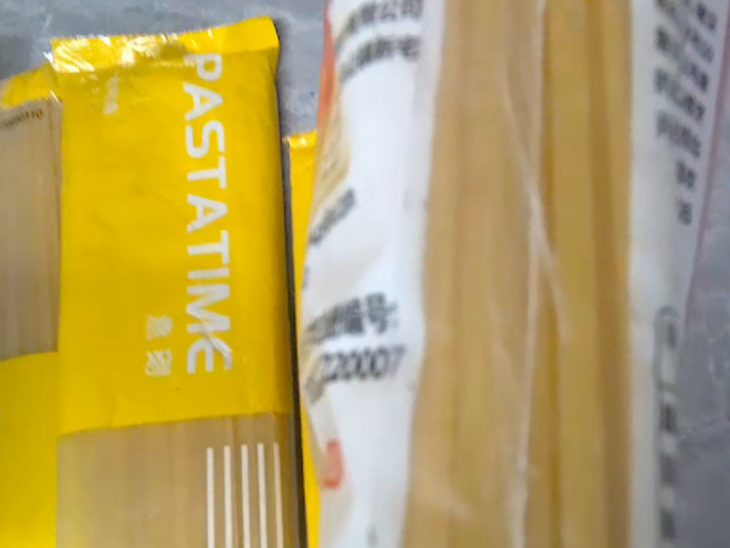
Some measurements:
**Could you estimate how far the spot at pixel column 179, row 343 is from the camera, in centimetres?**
Estimated at 26.2 cm.

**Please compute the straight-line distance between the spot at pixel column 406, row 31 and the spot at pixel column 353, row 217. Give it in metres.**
Roughly 0.018 m.

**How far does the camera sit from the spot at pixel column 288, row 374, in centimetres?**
26.5 cm or so.

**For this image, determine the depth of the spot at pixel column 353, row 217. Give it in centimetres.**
Close to 7.0 cm.

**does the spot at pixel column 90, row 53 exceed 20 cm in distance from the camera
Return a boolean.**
True

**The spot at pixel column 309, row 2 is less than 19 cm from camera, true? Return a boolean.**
False

